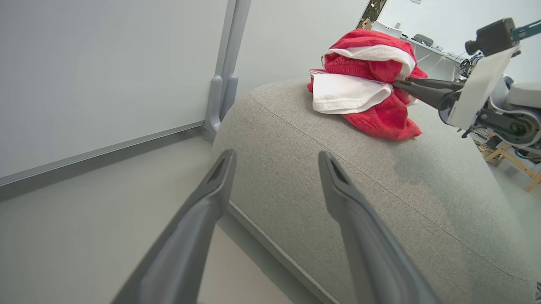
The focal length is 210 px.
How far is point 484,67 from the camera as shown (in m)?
0.22

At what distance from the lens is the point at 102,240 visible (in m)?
0.39

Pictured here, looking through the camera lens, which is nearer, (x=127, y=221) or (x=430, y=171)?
(x=430, y=171)

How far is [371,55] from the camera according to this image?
31.7 cm

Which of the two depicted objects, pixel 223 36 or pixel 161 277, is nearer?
pixel 161 277

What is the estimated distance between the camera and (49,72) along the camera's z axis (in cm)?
32.1

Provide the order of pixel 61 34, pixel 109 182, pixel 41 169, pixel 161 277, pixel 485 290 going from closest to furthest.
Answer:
pixel 161 277 < pixel 485 290 < pixel 61 34 < pixel 41 169 < pixel 109 182

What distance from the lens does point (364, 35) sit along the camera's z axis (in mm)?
354

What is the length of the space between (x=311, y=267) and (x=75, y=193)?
52.3 cm

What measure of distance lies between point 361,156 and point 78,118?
0.53 meters

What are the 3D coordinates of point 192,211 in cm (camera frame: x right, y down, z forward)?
(-2.7, 2.3, 7.1)

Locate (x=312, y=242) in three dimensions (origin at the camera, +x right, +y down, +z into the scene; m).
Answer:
(0.068, 0.155, 0.329)

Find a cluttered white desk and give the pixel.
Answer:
(427, 50)

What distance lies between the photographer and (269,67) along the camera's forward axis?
2.683ft

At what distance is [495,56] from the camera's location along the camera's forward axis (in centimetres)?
21.0

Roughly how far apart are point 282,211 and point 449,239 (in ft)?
0.75

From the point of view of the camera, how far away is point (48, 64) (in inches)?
12.38

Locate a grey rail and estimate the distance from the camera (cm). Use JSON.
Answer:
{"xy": [104, 152], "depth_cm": 47.9}

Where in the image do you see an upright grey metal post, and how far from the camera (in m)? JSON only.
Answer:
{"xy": [225, 71], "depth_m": 0.647}

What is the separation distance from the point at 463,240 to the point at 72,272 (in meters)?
0.60
